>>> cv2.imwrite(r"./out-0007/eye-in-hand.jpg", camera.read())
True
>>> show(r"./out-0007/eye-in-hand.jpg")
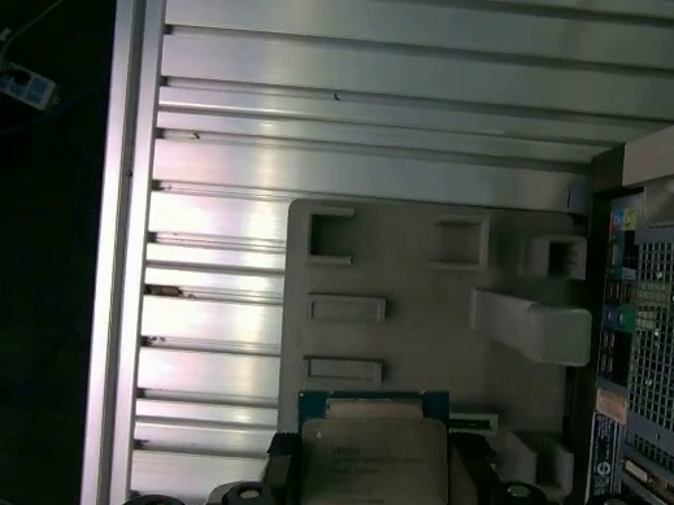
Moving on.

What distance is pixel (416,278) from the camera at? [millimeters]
approx. 385 mm
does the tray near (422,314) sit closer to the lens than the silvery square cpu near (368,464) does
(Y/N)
N
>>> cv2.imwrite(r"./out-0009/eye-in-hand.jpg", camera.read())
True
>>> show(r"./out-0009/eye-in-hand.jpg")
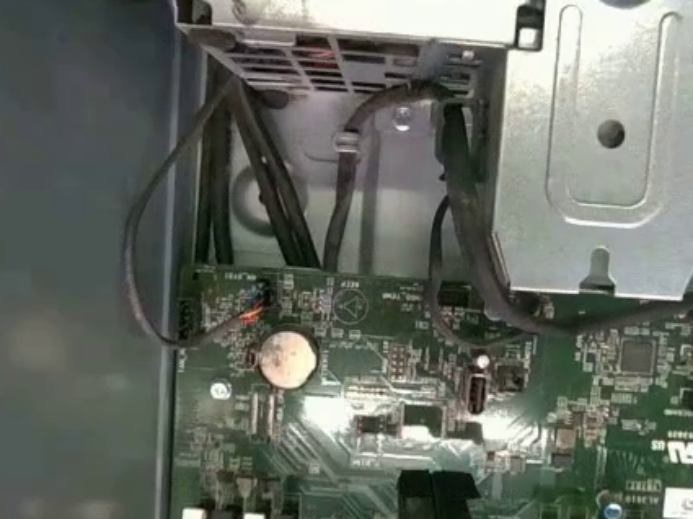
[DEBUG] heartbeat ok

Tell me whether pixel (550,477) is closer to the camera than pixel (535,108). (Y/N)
N
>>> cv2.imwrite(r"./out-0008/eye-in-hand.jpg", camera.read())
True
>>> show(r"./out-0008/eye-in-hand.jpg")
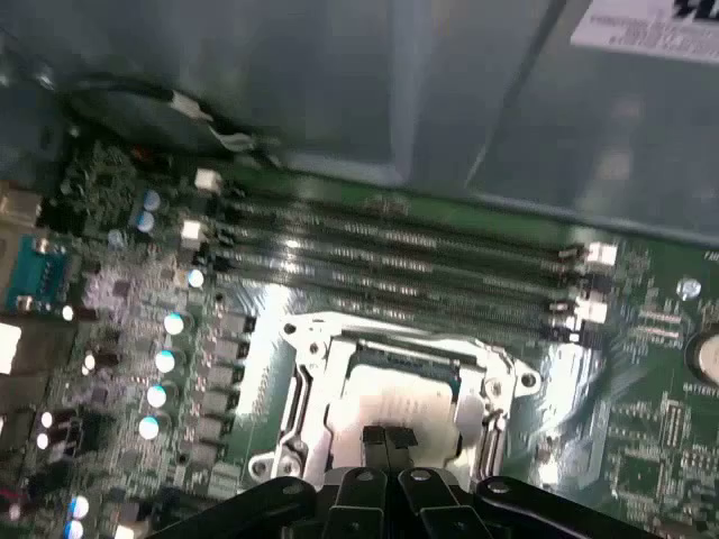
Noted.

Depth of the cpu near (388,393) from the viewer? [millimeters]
approx. 171 mm
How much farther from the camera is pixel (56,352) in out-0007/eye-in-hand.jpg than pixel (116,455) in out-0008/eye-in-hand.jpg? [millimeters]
1011 mm
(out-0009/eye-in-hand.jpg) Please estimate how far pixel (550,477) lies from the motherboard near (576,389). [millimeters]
approx. 34 mm
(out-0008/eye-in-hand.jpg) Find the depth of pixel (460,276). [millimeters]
approx. 183 mm
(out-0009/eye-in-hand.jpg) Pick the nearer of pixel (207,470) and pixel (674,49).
pixel (674,49)
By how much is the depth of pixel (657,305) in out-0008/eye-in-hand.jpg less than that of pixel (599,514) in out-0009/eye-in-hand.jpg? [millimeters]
60 mm
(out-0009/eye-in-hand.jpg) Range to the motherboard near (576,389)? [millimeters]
approx. 228 mm
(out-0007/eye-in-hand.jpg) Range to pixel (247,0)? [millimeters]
approx. 390 mm
